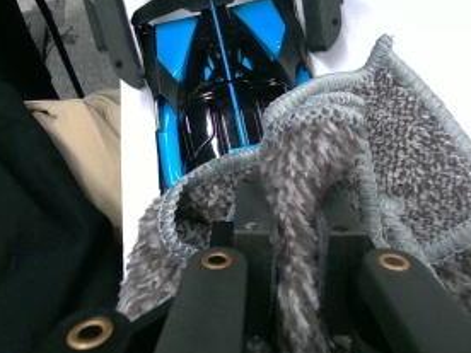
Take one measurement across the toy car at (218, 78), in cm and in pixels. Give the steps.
Actual size ~ 6.4 cm
Edges: (153, 90), (307, 62)
Apparent size = sqrt((307 - 153)**2 + (90 - 62)**2) = 157 px
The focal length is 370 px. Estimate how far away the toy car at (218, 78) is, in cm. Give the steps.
Depth = focal length * actual size / apparent size = 370 * 6.4 / 157 = 15.1 cm
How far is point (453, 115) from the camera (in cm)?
14.8
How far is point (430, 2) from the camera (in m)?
0.185
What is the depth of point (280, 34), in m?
0.153
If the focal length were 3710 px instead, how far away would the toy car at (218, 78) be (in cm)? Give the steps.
Depth = focal length * actual size / apparent size = 3710 * 6.4 / 157 = 151.2 cm
